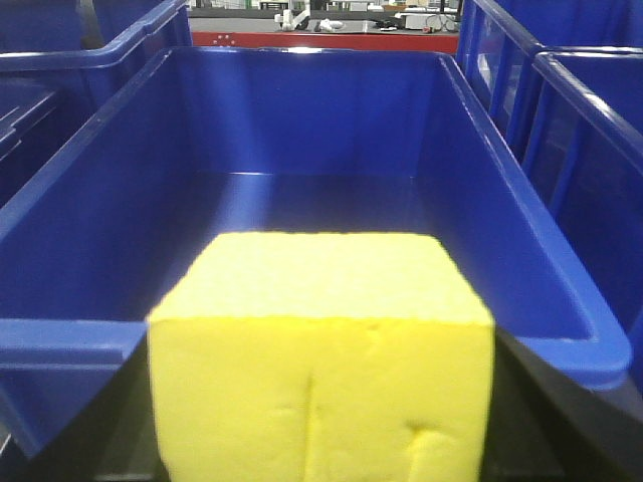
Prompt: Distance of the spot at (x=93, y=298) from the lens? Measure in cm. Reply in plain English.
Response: The photo places the spot at (x=93, y=298) at a depth of 41 cm.

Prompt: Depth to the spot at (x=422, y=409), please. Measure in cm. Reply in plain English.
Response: From the lens, the spot at (x=422, y=409) is about 8 cm away.

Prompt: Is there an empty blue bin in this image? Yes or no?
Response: yes

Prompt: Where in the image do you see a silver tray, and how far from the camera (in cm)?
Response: I don't see the silver tray anywhere in the frame.

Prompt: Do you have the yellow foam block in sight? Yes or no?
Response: yes

